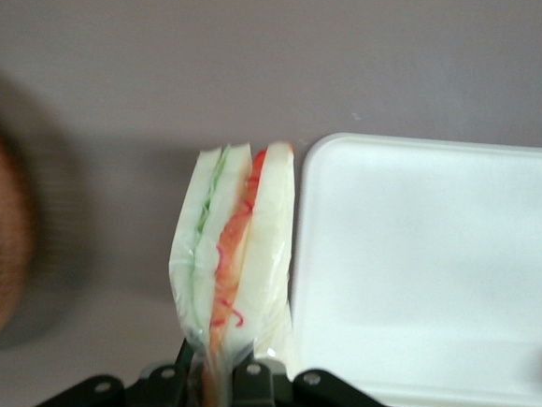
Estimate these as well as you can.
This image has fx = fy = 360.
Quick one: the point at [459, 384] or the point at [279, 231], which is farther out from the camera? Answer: The point at [459, 384].
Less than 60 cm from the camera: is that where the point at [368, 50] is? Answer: Yes.
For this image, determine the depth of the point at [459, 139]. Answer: Approximately 31.4 cm.
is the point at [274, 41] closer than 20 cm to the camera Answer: No.
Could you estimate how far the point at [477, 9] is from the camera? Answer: Approximately 29.4 cm.
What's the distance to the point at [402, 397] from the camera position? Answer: Approximately 36.2 cm.
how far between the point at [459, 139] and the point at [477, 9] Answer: Approximately 10.2 cm.
